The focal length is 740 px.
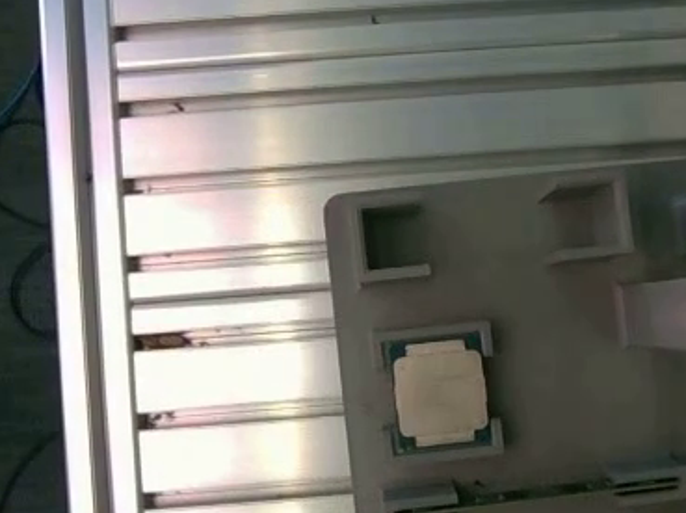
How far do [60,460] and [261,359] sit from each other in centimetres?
94.7

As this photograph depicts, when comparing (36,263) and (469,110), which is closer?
(469,110)

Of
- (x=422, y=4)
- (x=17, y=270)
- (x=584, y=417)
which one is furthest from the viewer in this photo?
(x=17, y=270)

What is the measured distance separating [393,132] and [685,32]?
0.533 ft

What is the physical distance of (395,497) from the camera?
341 mm

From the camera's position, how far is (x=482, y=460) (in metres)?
0.36

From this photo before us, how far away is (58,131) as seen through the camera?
38.3 cm

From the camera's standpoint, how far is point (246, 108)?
0.38 metres

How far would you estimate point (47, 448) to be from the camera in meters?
1.19

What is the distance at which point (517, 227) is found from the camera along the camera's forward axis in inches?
14.29

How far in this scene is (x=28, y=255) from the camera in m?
1.21

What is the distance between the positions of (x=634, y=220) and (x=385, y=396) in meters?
0.15

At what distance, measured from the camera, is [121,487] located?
369 millimetres

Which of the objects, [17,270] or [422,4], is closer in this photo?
[422,4]

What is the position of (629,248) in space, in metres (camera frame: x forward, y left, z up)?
(0.321, -0.128, 0.004)

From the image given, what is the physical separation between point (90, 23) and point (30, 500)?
1.01 meters

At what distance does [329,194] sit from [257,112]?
56mm

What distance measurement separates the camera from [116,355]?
0.38m

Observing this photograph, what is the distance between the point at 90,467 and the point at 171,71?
0.665 feet

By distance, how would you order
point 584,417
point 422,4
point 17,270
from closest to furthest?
point 584,417, point 422,4, point 17,270

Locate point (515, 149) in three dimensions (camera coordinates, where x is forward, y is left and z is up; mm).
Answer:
(373, -89, 55)

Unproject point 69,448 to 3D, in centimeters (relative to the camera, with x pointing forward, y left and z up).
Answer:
(37.2, 13.5, -9.6)
